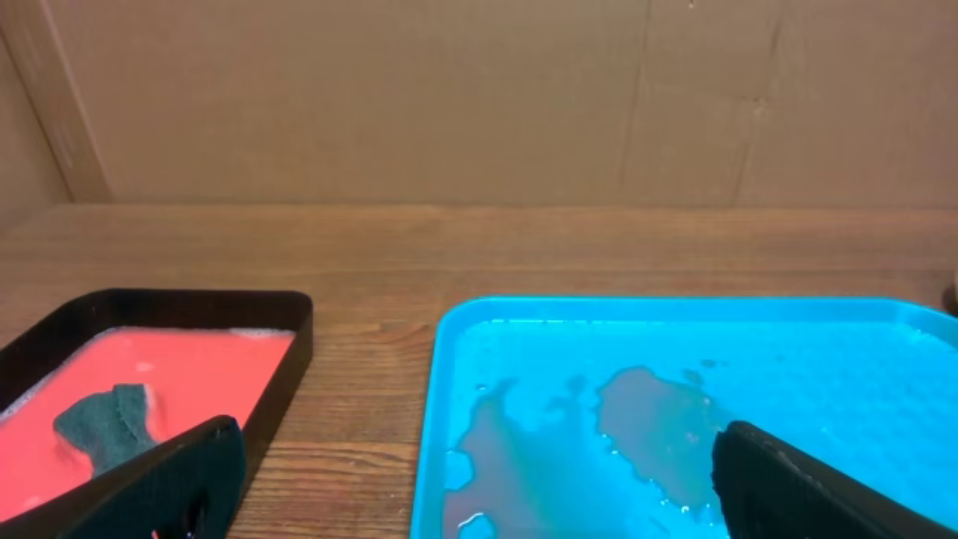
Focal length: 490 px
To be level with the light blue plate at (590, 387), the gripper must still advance 19.5 centimeters.
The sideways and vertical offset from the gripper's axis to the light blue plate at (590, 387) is 7.6 centimeters to the right and 14.7 centimeters down.
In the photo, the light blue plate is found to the right of the gripper.
